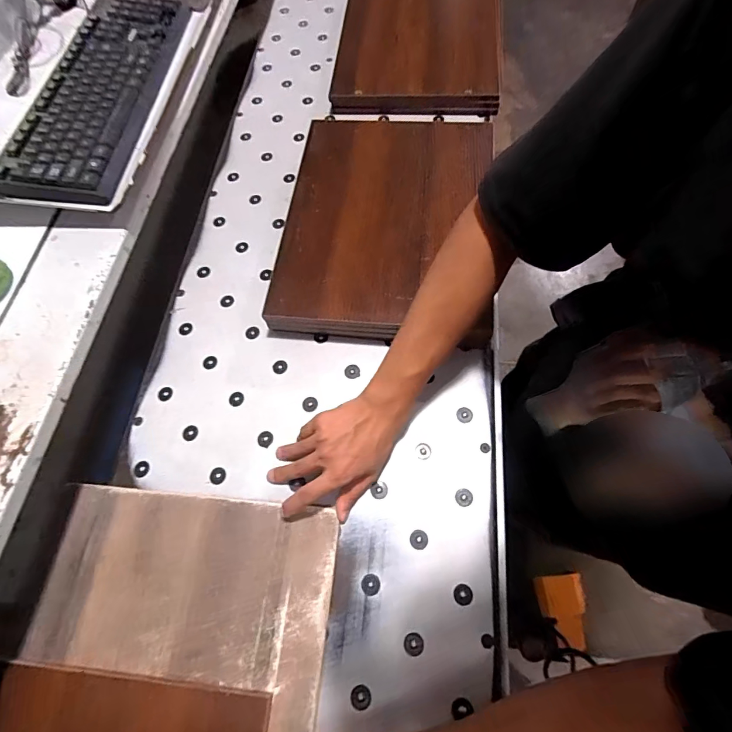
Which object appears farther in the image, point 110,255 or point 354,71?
point 354,71

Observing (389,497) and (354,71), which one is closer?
(389,497)

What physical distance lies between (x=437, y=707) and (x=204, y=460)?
1.214 ft

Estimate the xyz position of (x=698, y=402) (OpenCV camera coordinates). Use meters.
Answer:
(0.197, 0.022, 0.238)

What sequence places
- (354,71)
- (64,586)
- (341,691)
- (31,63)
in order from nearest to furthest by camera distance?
(341,691) < (64,586) < (31,63) < (354,71)

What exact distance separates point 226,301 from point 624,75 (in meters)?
0.528

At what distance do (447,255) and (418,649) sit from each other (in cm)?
40.9

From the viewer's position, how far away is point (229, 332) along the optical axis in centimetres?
60.0

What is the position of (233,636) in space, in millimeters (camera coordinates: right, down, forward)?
(-140, 287, 446)

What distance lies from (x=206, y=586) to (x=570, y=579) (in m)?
1.070

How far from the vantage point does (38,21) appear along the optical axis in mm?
654

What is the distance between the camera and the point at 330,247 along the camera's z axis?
59.1 centimetres

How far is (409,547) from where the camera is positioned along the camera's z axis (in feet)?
1.539

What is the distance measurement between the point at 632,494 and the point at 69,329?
1.920 feet

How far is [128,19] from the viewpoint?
2.103ft

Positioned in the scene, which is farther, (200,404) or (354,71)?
(354,71)

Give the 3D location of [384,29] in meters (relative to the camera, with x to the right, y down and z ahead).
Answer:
(0.036, -0.649, 0.792)

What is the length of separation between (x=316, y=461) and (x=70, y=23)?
0.774m

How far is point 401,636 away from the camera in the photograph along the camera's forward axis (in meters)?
0.437

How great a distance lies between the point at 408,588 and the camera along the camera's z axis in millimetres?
454

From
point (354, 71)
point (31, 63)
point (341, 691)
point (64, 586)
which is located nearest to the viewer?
point (341, 691)

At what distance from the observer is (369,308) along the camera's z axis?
1.778ft

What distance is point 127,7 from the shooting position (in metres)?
0.651
